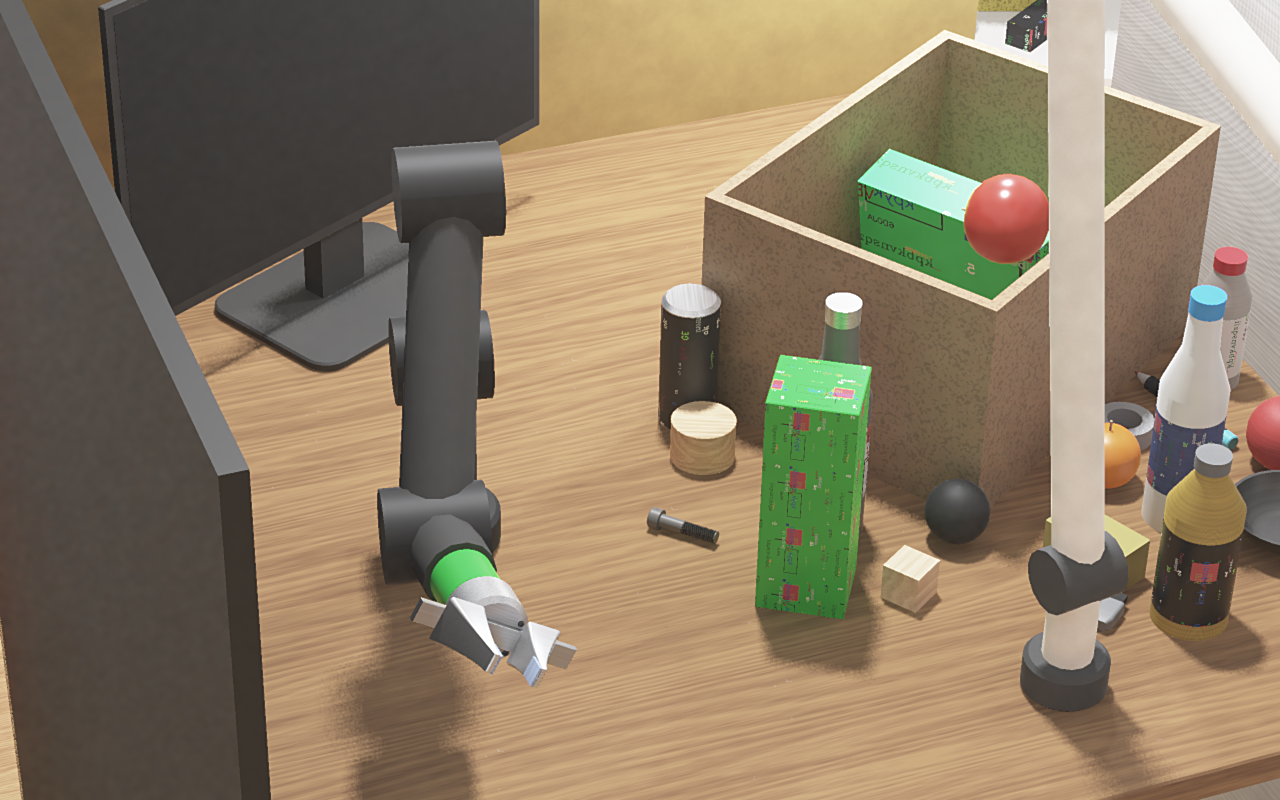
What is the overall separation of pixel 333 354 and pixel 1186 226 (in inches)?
31.65

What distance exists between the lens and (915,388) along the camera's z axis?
2629 millimetres

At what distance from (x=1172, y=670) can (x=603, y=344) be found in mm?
666

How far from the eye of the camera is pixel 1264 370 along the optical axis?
3.249 m

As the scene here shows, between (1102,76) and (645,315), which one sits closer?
(1102,76)

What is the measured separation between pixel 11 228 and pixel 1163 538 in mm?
994

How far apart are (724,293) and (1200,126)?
47.6 cm

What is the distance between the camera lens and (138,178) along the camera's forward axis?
2640mm

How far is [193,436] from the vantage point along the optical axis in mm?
1919

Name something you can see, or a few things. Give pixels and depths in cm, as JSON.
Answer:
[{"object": "monitor", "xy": [299, 146], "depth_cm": 278.4}, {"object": "block", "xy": [910, 578], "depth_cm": 253.7}]

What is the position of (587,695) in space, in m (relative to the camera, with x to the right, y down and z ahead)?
(-0.043, 0.239, 2.455)

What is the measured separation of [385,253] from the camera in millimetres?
2983

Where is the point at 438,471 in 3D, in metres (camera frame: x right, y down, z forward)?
(-0.152, 0.054, 2.291)

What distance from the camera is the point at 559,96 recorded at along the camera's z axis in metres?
3.151

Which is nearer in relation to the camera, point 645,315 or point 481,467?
point 481,467

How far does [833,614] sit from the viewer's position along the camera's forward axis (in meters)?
2.541

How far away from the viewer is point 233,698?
1970mm

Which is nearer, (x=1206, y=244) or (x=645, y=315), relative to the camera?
(x=645, y=315)
